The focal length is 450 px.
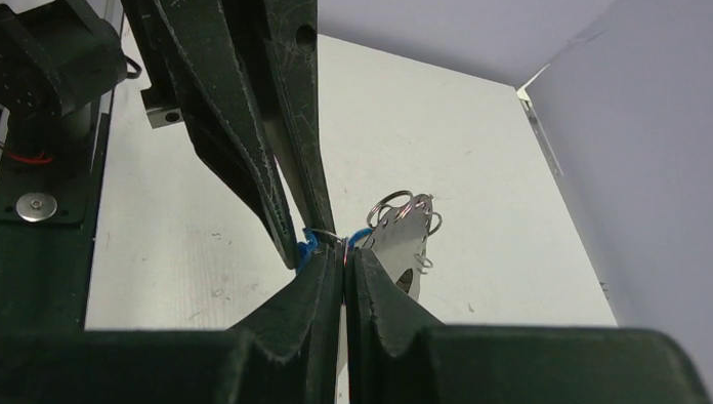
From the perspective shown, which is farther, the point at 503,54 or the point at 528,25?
the point at 503,54

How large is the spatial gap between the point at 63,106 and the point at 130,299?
169 millimetres

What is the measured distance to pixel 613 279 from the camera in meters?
0.73

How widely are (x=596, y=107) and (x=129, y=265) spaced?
77.3 cm

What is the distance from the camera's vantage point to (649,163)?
0.69 metres

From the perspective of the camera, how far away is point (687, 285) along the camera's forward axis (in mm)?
636

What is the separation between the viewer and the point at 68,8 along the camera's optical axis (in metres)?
0.33

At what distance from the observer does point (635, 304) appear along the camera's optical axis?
700mm

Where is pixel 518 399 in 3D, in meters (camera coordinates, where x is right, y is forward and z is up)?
(0.011, 0.031, -0.014)

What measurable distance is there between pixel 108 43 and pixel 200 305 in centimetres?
23.5

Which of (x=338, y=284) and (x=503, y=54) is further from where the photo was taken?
(x=503, y=54)

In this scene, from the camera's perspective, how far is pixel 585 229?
770mm

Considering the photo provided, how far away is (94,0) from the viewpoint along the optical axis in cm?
52.7

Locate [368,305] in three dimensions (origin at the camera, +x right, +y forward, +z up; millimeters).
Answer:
(2, 93, -22)

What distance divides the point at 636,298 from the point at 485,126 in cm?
36.8

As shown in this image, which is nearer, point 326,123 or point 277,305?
point 277,305

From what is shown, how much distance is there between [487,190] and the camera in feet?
2.29

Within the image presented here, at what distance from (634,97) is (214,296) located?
71.1cm

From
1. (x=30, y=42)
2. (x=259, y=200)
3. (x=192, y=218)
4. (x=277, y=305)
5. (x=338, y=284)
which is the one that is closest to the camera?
(x=277, y=305)

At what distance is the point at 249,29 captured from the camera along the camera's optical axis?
149 mm

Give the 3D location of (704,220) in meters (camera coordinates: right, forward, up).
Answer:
(0.488, 0.622, -0.026)

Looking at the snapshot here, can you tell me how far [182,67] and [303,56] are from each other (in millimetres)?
43

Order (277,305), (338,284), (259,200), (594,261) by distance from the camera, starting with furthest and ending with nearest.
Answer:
1. (594,261)
2. (259,200)
3. (338,284)
4. (277,305)
